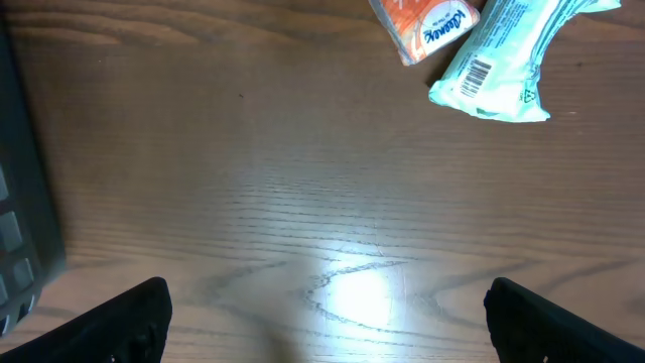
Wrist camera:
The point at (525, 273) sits 29 cm from the camera.
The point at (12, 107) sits 24 cm from the camera.
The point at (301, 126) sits 26 cm from the camera.
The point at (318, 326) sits 31 cm from the camera.
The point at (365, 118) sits 26 cm from the camera.
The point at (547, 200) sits 27 cm from the camera.
